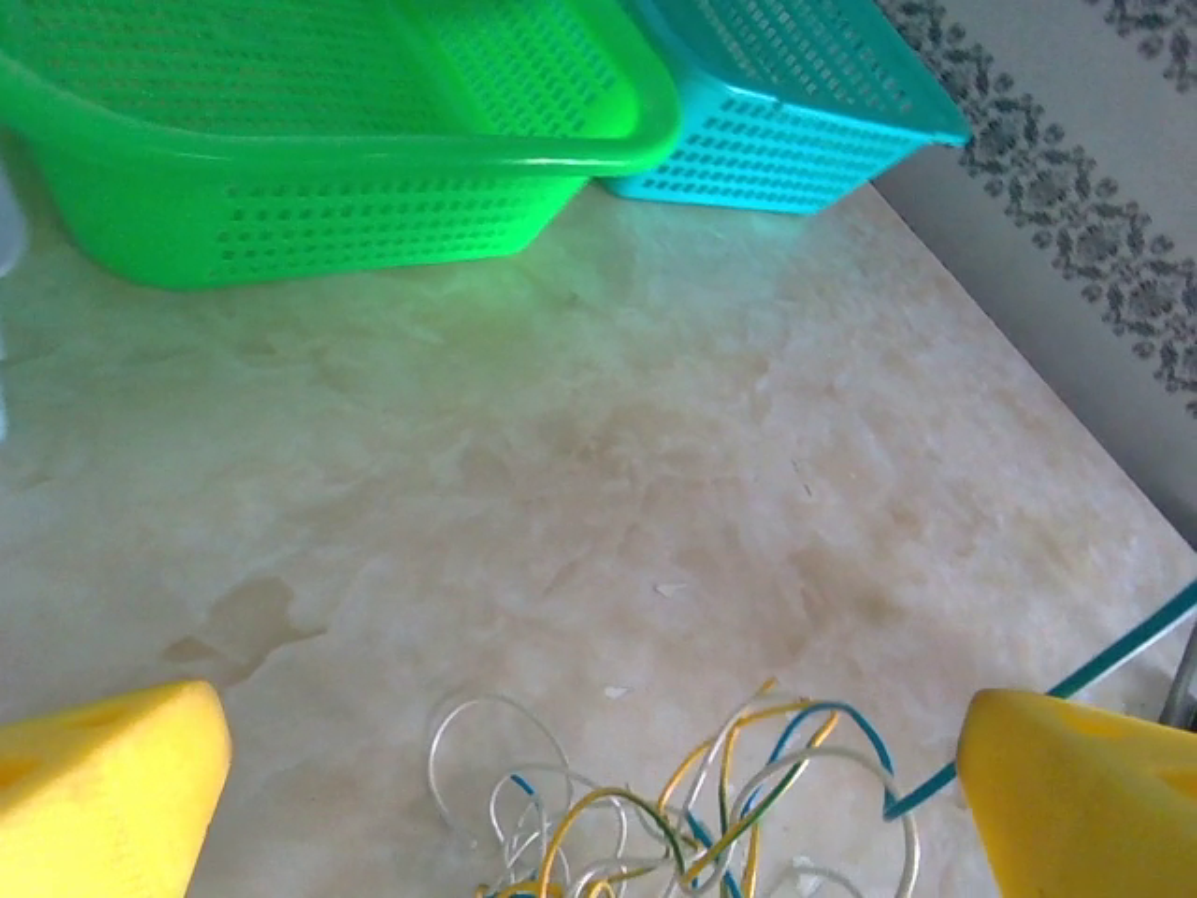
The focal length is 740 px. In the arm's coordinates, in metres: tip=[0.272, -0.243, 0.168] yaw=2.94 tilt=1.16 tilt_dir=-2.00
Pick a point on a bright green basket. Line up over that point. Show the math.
Bright green basket: pixel (221, 141)
Going straight down, the gripper lands at: (338, 872)
Error right in the image ≈ -0.084 m
Error up in the image ≈ 0.150 m
Image right, in the arm's axes = (cos(yaw), sin(yaw)) = (cos(2.94), sin(2.94)) = (-0.980, 0.200)
Image up, in the arm's axes = (-sin(yaw), cos(yaw)) = (-0.200, -0.980)
Move = error right × image right + error up × image up = -0.084 × (-0.980, 0.200) + 0.150 × (-0.200, -0.980) = (0.052, -0.164) m
Goal = tip + move = (0.272, -0.243) + (0.052, -0.164) = (0.324, -0.407) m
Distance to move = √(0.052² + (-0.164)²) = 0.172 m
Lined up before moving (within 0.02 m)? 0.172 ≥ 0.02, so no
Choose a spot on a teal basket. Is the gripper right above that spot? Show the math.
Teal basket: pixel (808, 98)
Going straight down, the gripper lands at: (338, 872)
Error right in the image ≈ 0.137 m
Error up in the image ≈ 0.337 m
Image right, in the arm's axes = (cos(yaw), sin(yaw)) = (cos(2.94), sin(2.94)) = (-0.980, 0.200)
Image up, in the arm's axes = (-sin(yaw), cos(yaw)) = (-0.200, -0.980)
Move = error right × image right + error up × image up = 0.137 × (-0.980, 0.200) + 0.337 × (-0.200, -0.980) = (-0.202, -0.303) m
Goal = tip + move = (0.272, -0.243) + (-0.202, -0.303) = (0.070, -0.546) m
Distance to move = √((-0.202)² + (-0.303)²) = 0.364 m
Lined up (within 0.02 m)? 0.364 ≥ 0.02, so no
